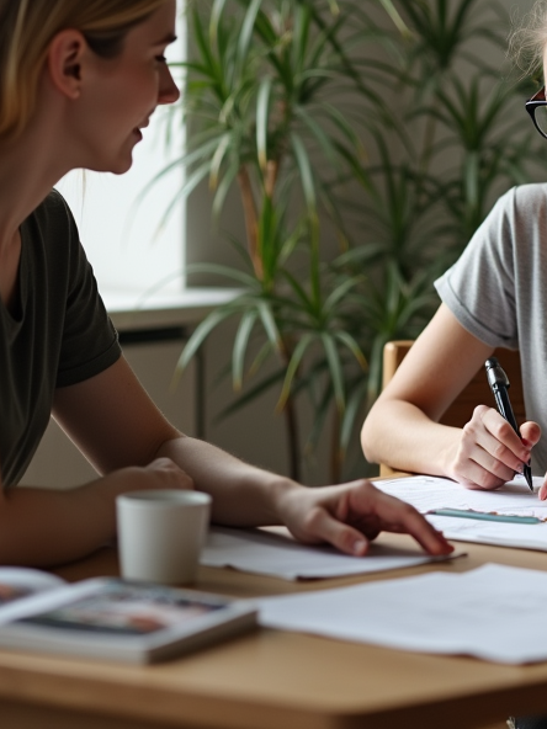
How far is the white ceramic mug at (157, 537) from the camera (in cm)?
220.0
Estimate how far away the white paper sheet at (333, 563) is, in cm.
229.9
